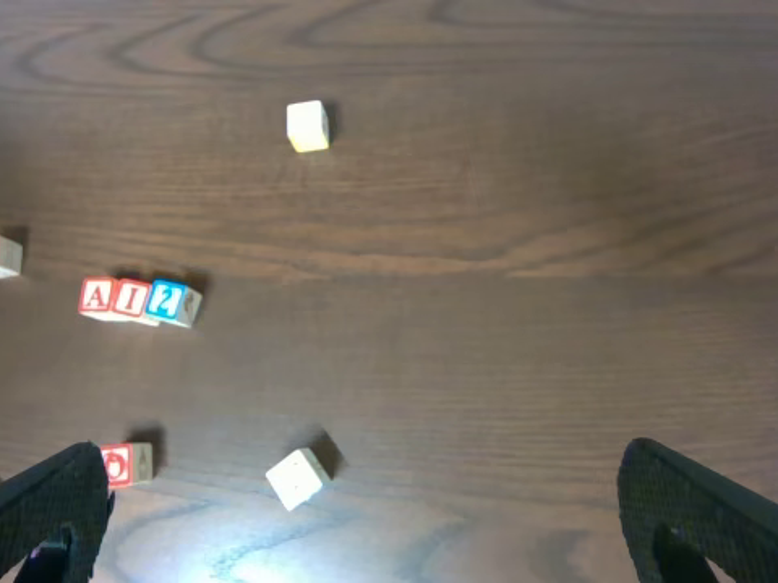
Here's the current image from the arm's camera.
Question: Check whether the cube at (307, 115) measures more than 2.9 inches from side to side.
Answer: No.

